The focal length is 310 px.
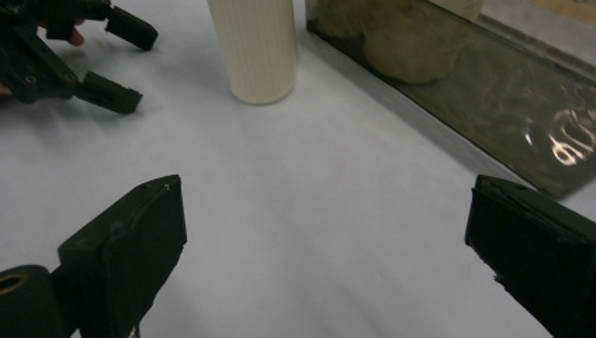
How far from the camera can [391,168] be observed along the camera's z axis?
212 millimetres

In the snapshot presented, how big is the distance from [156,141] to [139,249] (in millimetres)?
187

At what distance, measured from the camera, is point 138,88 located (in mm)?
267

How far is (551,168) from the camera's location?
180mm

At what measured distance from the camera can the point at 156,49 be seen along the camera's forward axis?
29.6 cm

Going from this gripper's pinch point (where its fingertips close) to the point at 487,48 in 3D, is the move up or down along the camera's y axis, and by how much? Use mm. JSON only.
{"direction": "up", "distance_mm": 74}

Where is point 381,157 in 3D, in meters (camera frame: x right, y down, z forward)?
(0.060, -0.008, 0.217)

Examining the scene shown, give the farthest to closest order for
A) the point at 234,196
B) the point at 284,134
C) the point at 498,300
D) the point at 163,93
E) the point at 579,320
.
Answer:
1. the point at 163,93
2. the point at 284,134
3. the point at 234,196
4. the point at 498,300
5. the point at 579,320

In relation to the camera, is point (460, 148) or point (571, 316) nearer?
point (571, 316)

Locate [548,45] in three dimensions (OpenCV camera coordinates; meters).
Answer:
(0.226, -0.110, 0.273)

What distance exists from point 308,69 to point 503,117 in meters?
0.155

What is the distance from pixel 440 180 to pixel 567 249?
15.0cm

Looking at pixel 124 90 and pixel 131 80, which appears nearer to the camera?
pixel 124 90

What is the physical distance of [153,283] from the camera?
7.3 cm

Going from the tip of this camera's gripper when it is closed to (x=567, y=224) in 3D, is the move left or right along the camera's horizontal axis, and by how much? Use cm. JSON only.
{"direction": "right", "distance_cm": 4.8}

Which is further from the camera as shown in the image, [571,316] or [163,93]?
[163,93]

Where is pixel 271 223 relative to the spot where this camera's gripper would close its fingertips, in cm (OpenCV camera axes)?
(-2.5, 2.8, 8.1)

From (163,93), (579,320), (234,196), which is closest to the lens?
(579,320)

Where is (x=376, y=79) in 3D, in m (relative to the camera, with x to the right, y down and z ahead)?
(0.067, -0.076, 0.260)

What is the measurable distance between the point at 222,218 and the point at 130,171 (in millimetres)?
83

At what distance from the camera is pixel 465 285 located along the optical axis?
6.65 inches

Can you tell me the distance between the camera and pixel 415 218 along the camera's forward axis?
19.1 cm

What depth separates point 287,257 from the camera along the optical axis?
18.2cm

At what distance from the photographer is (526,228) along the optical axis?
0.227 ft

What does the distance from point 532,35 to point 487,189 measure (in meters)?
0.291

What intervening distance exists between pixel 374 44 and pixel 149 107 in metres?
0.190

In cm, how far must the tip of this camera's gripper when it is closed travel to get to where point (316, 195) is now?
9.2
